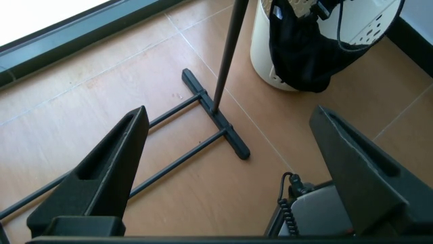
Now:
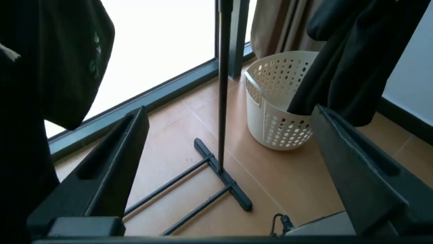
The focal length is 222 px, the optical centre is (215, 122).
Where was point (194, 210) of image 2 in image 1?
[179, 156]
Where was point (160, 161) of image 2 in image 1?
[138, 97]
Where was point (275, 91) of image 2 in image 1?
hidden
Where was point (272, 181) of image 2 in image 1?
[278, 126]
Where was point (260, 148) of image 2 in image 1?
[263, 85]
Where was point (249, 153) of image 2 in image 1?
[251, 91]
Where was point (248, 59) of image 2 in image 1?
out of view
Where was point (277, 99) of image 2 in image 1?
hidden
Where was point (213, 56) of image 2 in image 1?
out of view
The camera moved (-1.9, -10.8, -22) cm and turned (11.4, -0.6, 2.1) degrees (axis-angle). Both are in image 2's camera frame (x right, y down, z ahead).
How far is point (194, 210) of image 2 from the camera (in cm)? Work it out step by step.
Match in image 1: (179, 156)
Lens distortion: small
Corrected for the turn = (179, 156) rotated by (-11.4, 0.6, -2.1) degrees = (182, 205)
Parallax in x = 182 − 194 = -12 px
Pixels from centre = 182 − 215 = -33 px
Depth = (focal length × move right − pixels from centre × move ahead) / parallax = (222 × (-1.9) − (-33) × (-22)) / (-12) = (-421.8 − 726) / (-12) = -1147.8 / (-12) = 95.6 cm
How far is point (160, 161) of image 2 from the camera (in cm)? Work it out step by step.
Match in image 1: (138, 97)
Lens distortion: small
Corrected for the turn = (138, 97) rotated by (-11.4, 0.6, -2.1) degrees = (141, 144)
Parallax in x = 141 − 160 = -19 px
Pixels from centre = 141 − 215 = -74 px
Depth = (focal length × move right − pixels from centre × move ahead) / parallax = (222 × (-1.9) − (-74) × (-22)) / (-19) = (-421.8 − 1628) / (-19) = -2049.8 / (-19) = 107.9 cm
